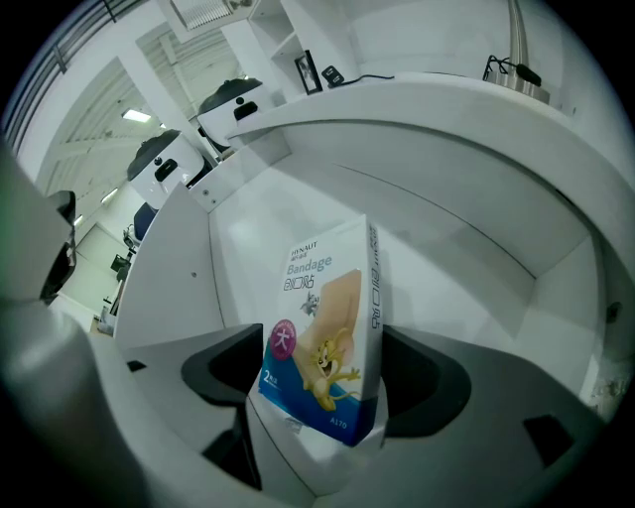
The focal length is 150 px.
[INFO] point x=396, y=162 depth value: 14.5 cm
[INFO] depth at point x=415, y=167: 12.9 cm
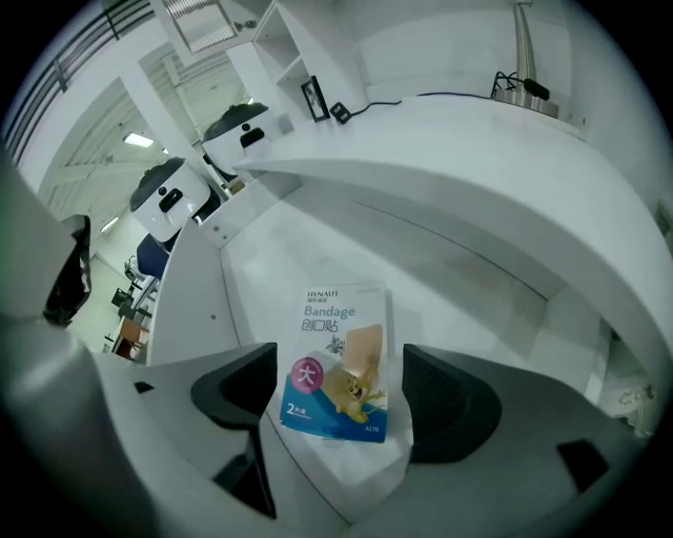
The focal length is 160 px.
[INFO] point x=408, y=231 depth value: 19.3 cm
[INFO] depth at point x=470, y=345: 10.2 cm
